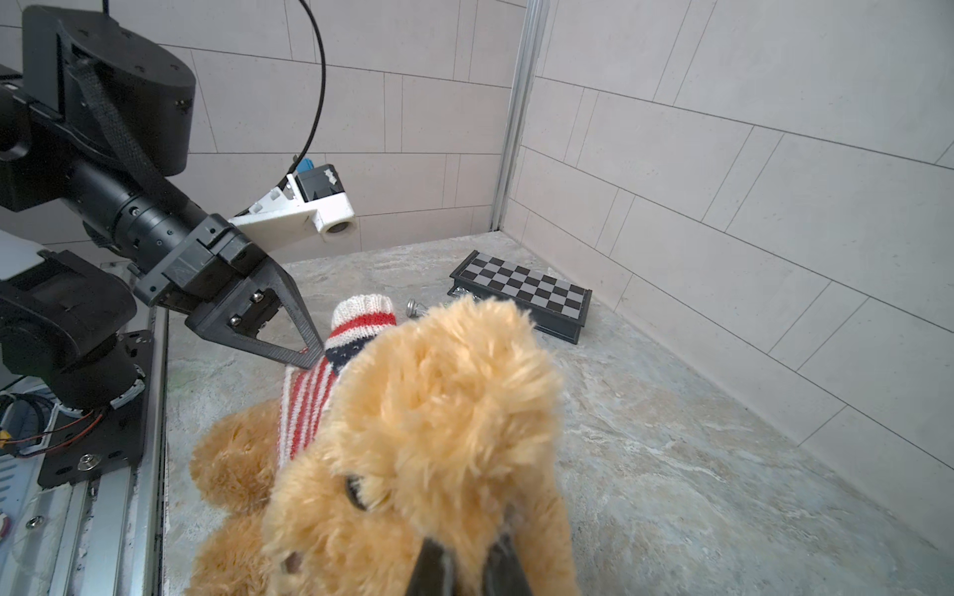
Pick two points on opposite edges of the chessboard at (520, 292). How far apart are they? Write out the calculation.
True span ~ 24.7 cm
Edges: (456, 267), (585, 318)
Apparent span = sqrt((585 - 456)**2 + (318 - 267)**2) = 139 px
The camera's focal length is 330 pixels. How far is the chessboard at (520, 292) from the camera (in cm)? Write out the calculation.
Depth = focal length * true span / apparent span = 330 * 24.7 / 139 = 58.6 cm
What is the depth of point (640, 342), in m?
0.61
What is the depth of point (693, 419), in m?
0.48
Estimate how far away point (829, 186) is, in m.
0.42
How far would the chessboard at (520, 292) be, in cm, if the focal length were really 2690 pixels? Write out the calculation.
Depth = focal length * true span / apparent span = 2690 * 24.7 / 139 = 478.0 cm
